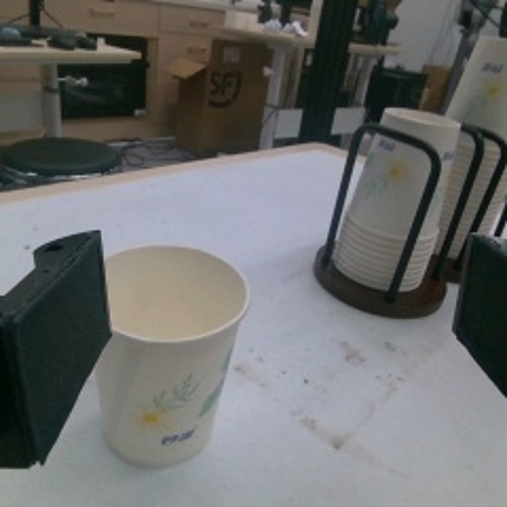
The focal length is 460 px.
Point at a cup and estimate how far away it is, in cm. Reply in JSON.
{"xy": [174, 349], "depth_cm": 16.9}
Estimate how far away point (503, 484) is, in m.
0.223
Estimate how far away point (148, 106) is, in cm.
280.6
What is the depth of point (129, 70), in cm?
265.7
